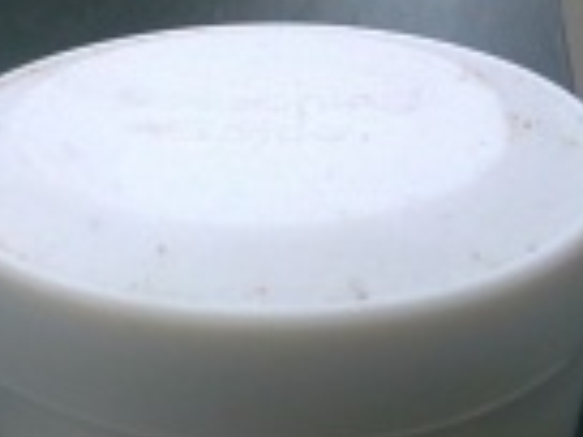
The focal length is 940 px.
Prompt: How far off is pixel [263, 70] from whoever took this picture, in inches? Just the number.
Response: 3.3

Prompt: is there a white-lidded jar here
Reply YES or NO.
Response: YES.

